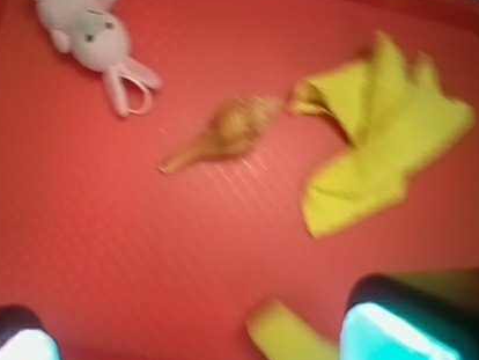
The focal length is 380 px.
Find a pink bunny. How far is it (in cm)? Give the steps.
Position in the image: (73, 5)
Edges: (60, 50), (121, 22)
Size in the image = √((121 − 60)² + (50 − 22)²) = 67 px
Real size ≈ 4.3 cm
Depth = focal length × real size / size in the image = 380 × 4.3 / 67 = 24.4 cm
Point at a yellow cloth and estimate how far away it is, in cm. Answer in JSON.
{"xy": [399, 120], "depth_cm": 23.2}
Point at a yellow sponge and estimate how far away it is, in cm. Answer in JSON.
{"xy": [304, 358], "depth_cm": 21.6}
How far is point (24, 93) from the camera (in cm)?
25.0
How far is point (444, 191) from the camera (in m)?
0.255
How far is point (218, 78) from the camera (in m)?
0.256
